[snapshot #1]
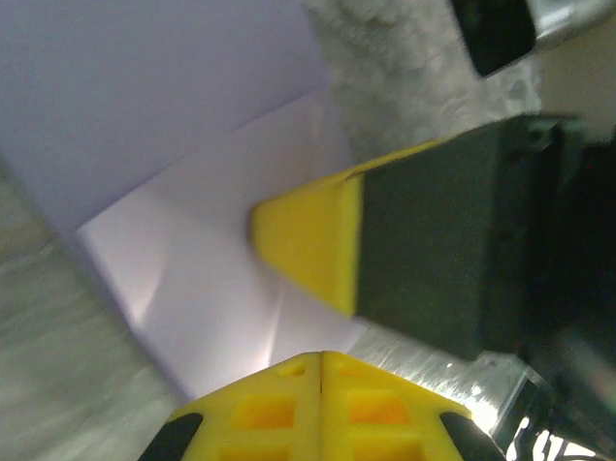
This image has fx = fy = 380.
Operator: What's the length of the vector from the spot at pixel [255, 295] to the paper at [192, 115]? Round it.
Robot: 0.06 metres
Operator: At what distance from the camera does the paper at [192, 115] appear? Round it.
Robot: 0.10 metres
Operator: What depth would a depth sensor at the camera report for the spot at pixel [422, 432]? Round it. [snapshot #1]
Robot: 0.06 metres
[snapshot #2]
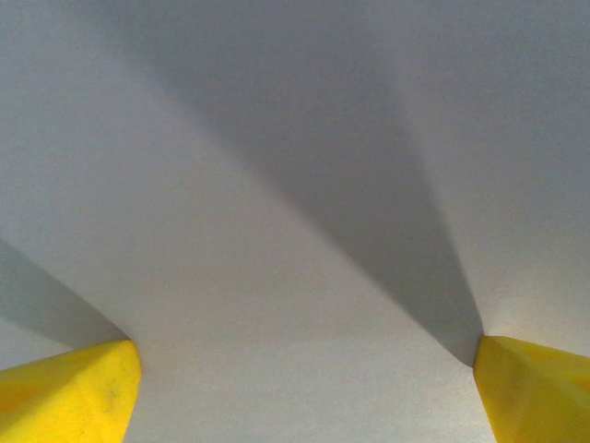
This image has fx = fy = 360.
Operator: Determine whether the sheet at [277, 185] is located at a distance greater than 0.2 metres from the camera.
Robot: no
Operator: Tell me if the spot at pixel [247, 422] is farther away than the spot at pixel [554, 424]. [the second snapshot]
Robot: yes
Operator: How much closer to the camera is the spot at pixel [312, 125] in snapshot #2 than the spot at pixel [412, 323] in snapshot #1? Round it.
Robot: 0.02 metres
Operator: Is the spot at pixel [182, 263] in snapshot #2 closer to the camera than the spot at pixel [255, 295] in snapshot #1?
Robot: yes
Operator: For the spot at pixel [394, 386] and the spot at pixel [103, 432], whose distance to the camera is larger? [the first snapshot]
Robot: the spot at pixel [103, 432]
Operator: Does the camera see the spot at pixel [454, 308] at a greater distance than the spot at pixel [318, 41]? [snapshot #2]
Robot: yes
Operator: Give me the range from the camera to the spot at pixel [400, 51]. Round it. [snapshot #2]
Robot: 0.06 metres
